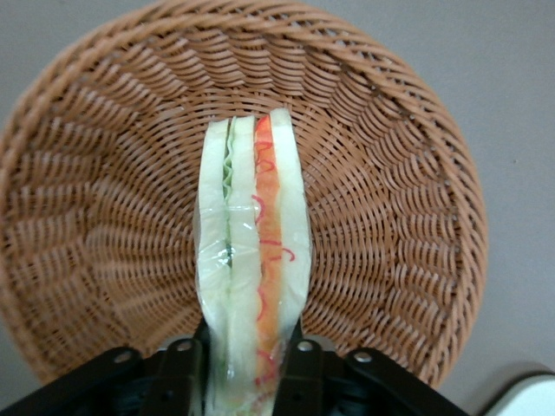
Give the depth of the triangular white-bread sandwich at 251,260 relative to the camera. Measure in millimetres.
Looks like 136 millimetres.
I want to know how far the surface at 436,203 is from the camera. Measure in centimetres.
Maybe 19.7 centimetres.
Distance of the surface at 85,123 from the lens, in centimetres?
Maybe 20.0 centimetres.
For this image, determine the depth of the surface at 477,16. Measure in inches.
8.5 inches.
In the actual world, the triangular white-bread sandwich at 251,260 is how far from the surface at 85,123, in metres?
Approximately 0.143 metres.
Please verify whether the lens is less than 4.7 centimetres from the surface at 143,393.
No.
